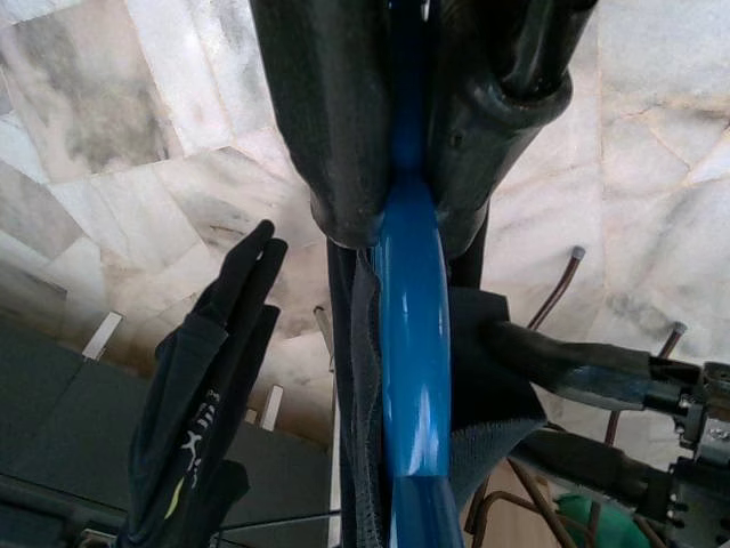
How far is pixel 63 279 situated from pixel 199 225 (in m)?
0.54

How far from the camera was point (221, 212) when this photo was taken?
1088 millimetres

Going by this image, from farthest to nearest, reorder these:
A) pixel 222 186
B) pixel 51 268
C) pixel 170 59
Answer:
pixel 51 268 > pixel 222 186 > pixel 170 59

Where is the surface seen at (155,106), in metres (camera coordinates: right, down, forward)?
(-0.420, -0.354, 0.914)

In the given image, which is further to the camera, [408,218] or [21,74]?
[21,74]

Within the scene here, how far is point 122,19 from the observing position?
805 millimetres

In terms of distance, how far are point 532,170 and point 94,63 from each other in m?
0.88

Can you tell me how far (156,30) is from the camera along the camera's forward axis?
0.81 meters

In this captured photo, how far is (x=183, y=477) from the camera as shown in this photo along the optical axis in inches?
23.61

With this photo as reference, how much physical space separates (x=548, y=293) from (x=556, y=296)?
0.390 ft

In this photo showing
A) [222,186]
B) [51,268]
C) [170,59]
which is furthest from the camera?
[51,268]

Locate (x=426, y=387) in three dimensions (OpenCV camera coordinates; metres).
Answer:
(0.009, 0.016, 0.070)

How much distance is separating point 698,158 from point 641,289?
362mm

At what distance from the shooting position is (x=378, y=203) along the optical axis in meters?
0.07

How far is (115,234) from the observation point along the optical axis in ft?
3.87

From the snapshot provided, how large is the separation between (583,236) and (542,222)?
0.11 meters

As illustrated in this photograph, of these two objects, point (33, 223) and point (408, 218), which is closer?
point (408, 218)

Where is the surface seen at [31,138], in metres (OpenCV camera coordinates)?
(-0.734, -0.317, 1.001)

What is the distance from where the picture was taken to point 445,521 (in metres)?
0.07

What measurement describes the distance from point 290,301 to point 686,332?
107.5 cm

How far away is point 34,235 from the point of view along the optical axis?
47.95 inches

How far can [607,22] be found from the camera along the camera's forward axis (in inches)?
28.78

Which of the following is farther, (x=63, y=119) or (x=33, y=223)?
(x=33, y=223)
